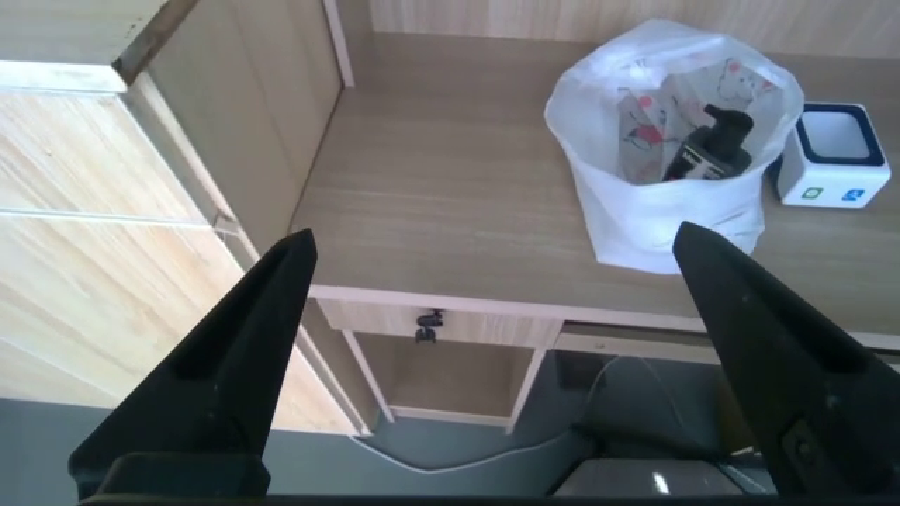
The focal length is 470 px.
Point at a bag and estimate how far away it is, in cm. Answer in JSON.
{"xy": [623, 113], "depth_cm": 61.3}
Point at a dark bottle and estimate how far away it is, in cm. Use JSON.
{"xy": [710, 155], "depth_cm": 44.9}
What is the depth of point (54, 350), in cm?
70.1
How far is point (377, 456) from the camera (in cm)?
103.7
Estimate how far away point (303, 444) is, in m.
1.050
